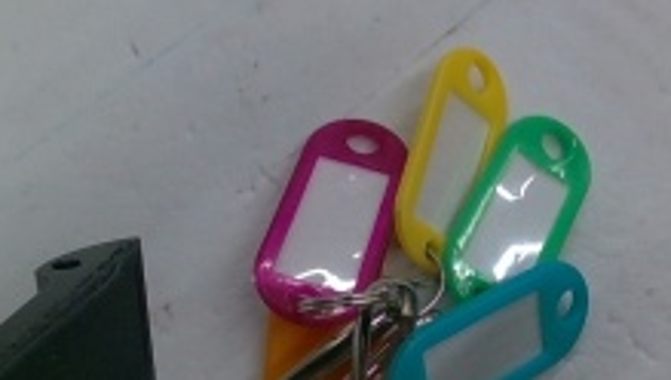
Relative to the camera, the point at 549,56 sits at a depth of 6 inches.
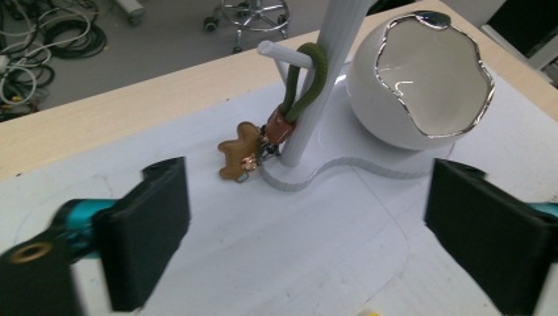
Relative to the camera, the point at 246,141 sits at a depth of 10 inches.
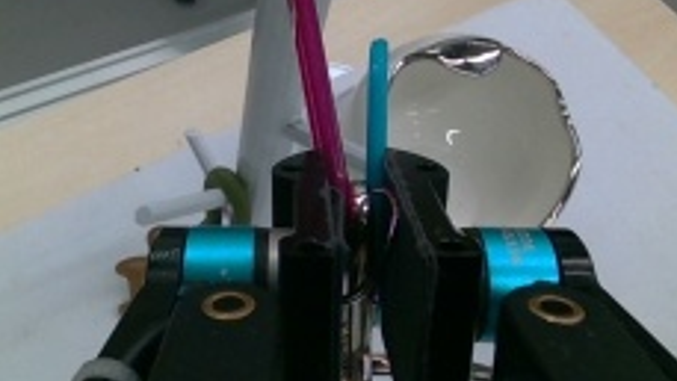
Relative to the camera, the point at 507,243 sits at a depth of 3 inches.
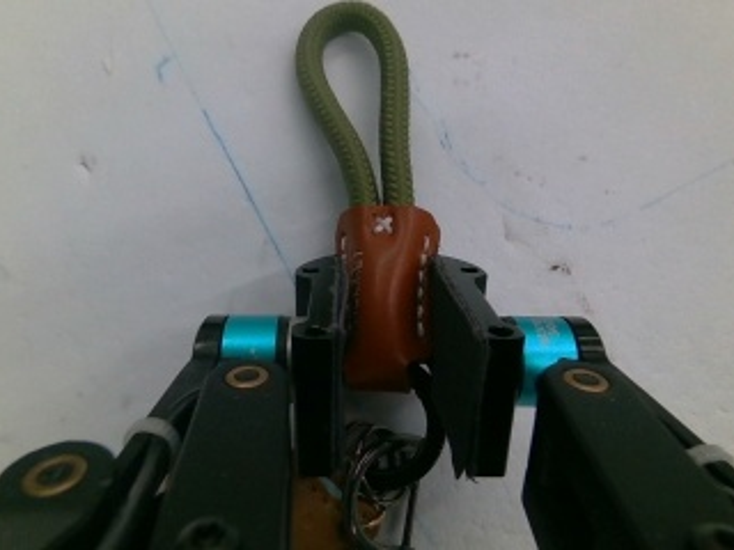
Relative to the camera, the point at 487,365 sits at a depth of 3 inches.
